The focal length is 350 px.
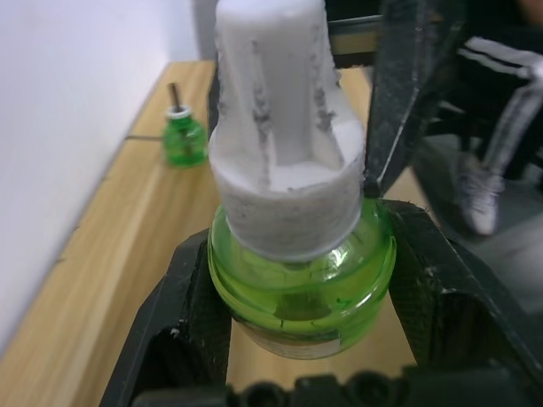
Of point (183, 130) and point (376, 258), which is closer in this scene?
point (376, 258)

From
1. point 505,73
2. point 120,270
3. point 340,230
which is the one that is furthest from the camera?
point 505,73

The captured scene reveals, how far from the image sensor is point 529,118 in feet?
2.939

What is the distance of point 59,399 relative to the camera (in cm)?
20.8

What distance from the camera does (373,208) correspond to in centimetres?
7.5

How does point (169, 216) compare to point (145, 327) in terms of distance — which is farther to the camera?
point (169, 216)

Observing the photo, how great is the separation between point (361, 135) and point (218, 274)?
0.132ft

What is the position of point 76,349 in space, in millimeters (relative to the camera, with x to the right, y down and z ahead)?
(-130, 98, 230)

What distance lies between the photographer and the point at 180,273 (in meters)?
0.073

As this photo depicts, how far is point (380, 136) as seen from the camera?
0.067 metres

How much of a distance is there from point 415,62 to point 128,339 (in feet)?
0.253

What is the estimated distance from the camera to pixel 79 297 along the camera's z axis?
0.843 ft

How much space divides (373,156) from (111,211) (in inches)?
12.07

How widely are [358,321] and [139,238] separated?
265 mm

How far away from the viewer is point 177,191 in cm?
34.7

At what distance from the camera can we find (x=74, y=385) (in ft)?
0.702

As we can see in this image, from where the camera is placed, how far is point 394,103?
0.068m

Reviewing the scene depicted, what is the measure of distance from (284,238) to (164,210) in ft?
0.937

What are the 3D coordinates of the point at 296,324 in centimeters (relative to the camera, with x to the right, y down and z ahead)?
(0.5, 2.3, 6.7)

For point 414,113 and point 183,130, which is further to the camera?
point 183,130

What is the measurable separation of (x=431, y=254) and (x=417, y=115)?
0.028 meters

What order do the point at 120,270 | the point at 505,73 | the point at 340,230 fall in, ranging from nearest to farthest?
the point at 340,230 → the point at 120,270 → the point at 505,73

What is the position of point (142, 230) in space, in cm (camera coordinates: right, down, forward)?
(-11.5, 2.4, 30.8)
